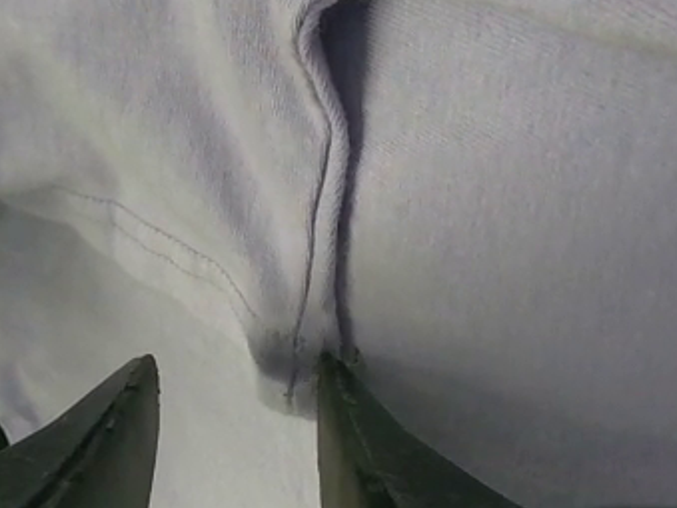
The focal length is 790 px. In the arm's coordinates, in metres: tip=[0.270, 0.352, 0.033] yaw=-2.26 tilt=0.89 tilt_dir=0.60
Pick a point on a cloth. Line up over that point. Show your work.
Cloth: at (494, 103)
Going straight down, the gripper lands at: (267, 359)
Error right in the picture ≈ 0.034 m
Error up in the picture ≈ 0.063 m
Picture right, in the arm's axes = (cos(yaw), sin(yaw)) = (cos(-2.26), sin(-2.26)) = (-0.636, -0.772)
Picture up, in the arm's axes = (-sin(yaw), cos(yaw)) = (0.772, -0.636)
Move = error right × picture right + error up × picture up = 0.034 × (-0.636, -0.772) + 0.063 × (0.772, -0.636) = (0.027, -0.066) m
Goal = tip + move = (0.270, 0.352) + (0.027, -0.066) = (0.297, 0.286) m
Length of the move = √(0.027² + (-0.066)²) = 0.071 m
Lined up before the move (within 0.02 m)? 0.071 ≥ 0.02, so no
